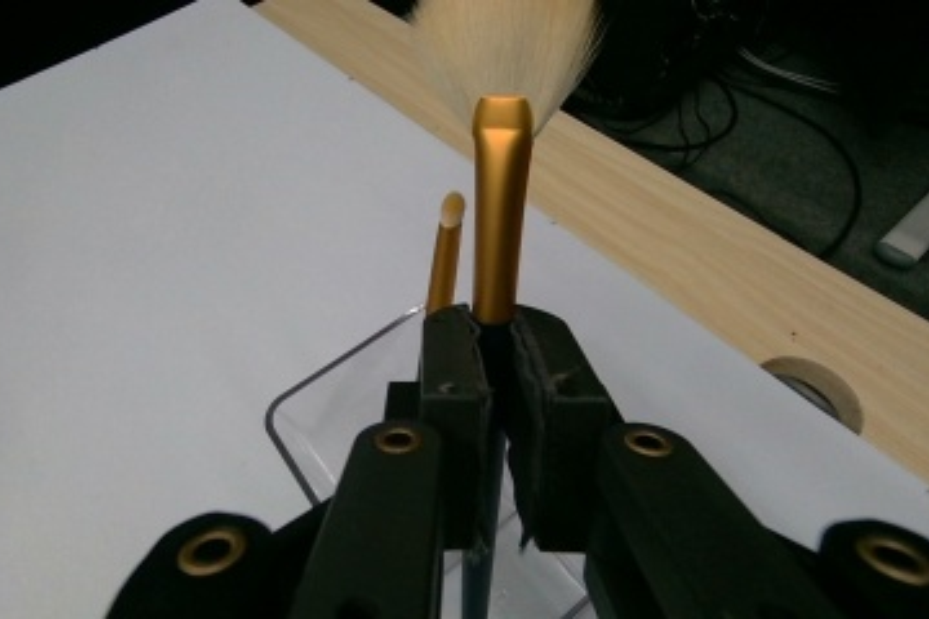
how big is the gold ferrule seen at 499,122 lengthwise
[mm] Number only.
37

